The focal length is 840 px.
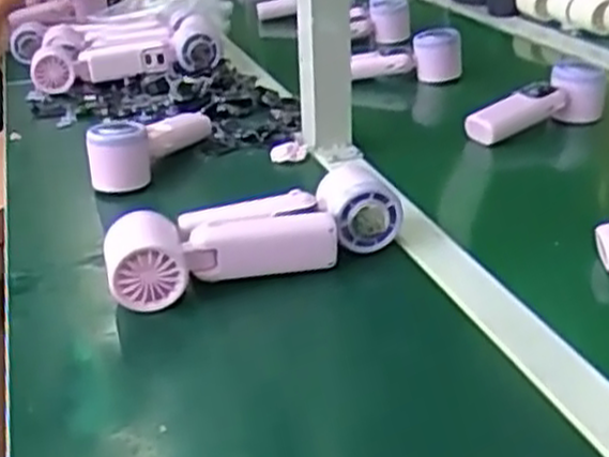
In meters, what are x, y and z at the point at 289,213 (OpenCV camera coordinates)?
(-0.011, -0.011, 0.631)

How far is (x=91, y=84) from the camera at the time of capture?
1.053 meters

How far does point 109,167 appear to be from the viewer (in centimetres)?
75.4

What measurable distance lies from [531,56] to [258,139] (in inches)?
24.90

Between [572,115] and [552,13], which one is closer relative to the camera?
[572,115]

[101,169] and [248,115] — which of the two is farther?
[248,115]

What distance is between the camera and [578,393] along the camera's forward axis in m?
0.566

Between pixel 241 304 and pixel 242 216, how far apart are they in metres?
0.066

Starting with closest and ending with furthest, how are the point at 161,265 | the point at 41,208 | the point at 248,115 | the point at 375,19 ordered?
the point at 161,265 → the point at 41,208 → the point at 248,115 → the point at 375,19

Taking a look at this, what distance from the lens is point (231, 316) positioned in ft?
2.023

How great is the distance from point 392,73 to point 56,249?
520 mm

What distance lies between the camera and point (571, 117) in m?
0.881

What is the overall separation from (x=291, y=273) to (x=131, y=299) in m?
0.120

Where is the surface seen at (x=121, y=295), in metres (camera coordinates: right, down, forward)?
(-0.128, 0.047, 0.581)

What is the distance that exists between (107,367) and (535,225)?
1.942 feet

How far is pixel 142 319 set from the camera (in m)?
0.598

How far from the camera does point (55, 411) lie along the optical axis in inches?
19.71

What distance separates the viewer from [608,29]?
1.172m

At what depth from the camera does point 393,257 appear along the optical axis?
64.9 centimetres

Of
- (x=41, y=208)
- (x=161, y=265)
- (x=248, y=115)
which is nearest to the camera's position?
(x=161, y=265)

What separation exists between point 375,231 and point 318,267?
0.053 meters

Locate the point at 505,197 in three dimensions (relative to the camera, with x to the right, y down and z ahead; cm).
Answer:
(21.7, -3.4, 91.7)

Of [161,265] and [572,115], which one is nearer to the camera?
[161,265]
